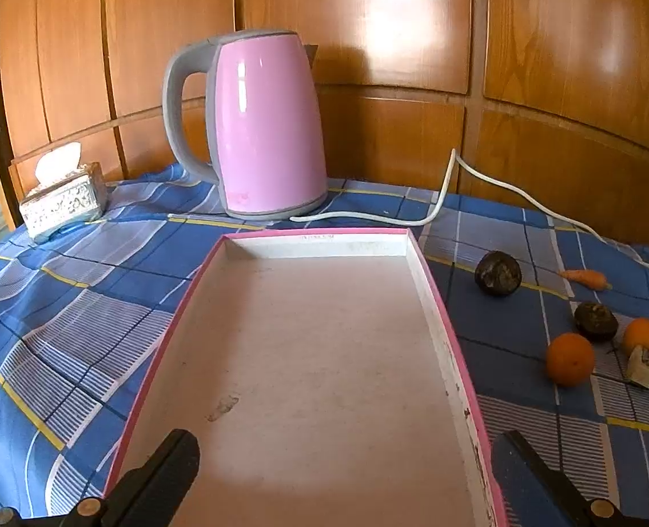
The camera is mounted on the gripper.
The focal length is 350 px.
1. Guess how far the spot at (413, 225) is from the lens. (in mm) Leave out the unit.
407
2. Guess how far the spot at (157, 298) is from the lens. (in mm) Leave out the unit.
313
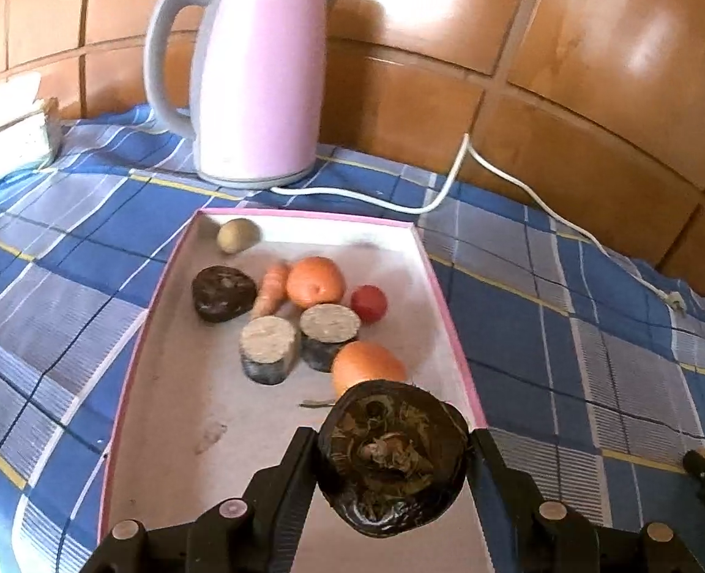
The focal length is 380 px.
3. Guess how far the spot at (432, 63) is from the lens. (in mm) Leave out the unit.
434
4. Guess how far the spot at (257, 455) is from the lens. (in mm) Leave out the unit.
176
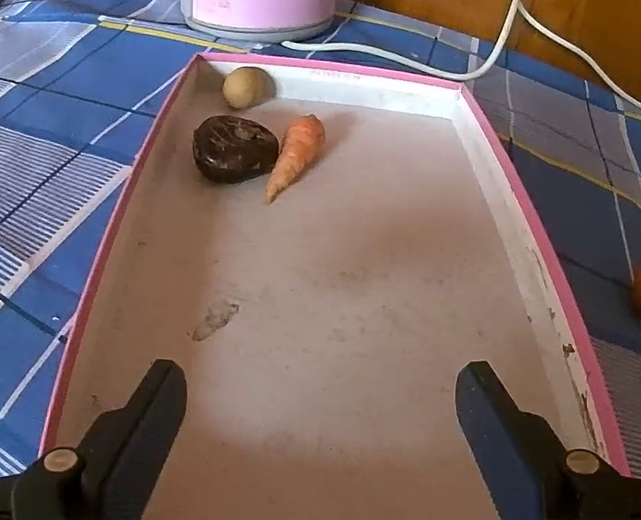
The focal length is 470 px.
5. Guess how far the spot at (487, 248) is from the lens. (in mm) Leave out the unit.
228
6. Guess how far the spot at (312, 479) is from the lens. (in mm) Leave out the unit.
143
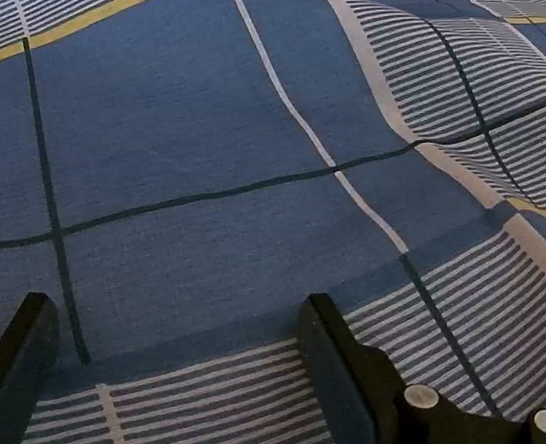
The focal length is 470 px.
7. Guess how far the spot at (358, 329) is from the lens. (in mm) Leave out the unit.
126
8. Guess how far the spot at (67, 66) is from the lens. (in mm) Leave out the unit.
176
